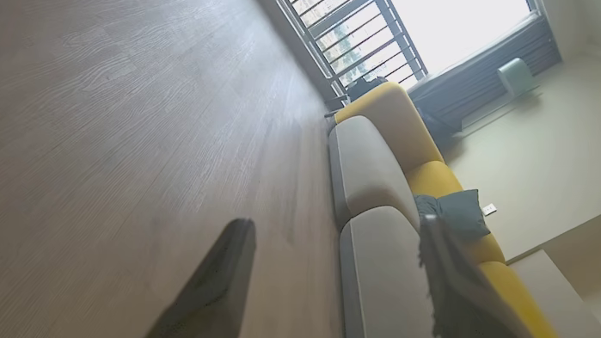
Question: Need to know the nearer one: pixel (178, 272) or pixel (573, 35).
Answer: pixel (178, 272)

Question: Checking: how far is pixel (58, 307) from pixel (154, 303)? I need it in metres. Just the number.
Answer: 0.191

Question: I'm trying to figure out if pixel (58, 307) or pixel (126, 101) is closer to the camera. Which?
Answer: pixel (58, 307)

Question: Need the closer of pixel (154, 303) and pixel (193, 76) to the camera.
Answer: pixel (154, 303)

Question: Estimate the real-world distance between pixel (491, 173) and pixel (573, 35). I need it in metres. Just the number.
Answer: 1.552

